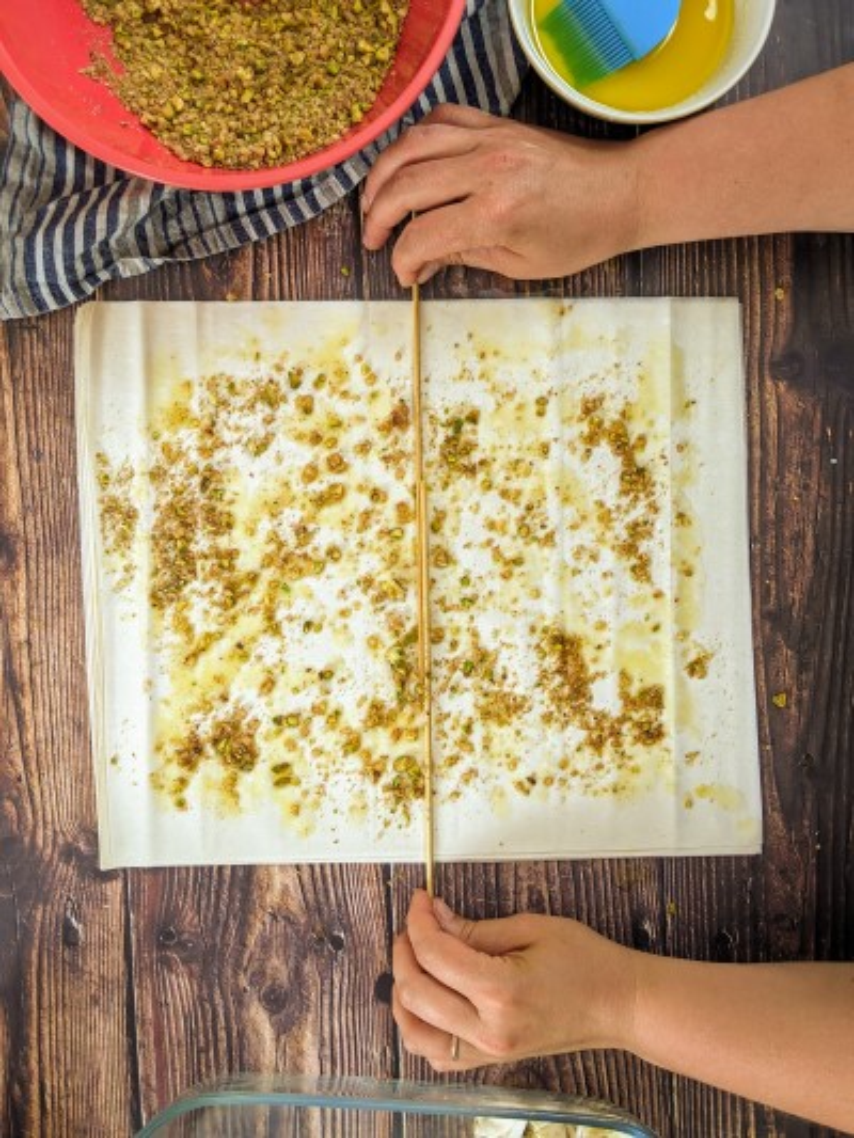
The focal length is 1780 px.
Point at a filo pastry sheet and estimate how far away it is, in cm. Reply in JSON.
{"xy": [327, 581], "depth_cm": 85.8}
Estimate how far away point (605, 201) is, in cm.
82.5
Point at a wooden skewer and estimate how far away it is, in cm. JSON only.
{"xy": [421, 588], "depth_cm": 85.2}
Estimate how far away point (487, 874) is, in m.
0.863
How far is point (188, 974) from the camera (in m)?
0.861
